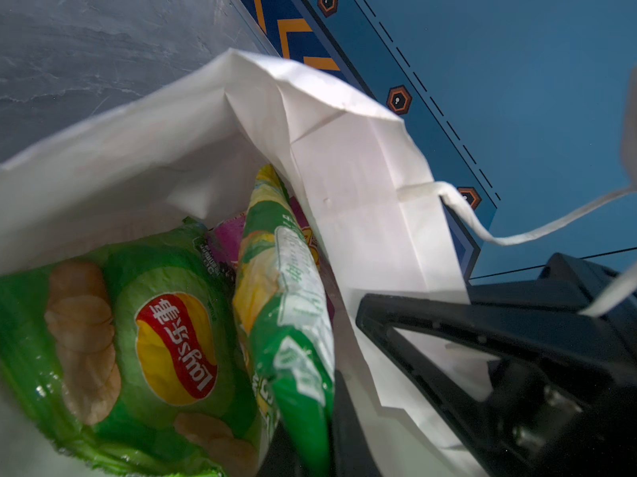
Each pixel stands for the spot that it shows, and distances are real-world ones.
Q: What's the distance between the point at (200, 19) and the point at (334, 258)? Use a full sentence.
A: The point at (200, 19) and the point at (334, 258) are 0.511 metres apart.
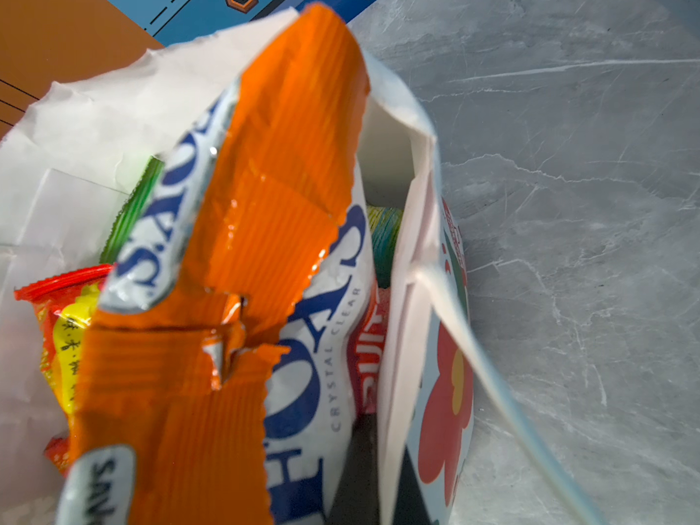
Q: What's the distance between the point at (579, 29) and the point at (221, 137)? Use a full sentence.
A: The point at (579, 29) and the point at (221, 137) are 0.403 metres apart.
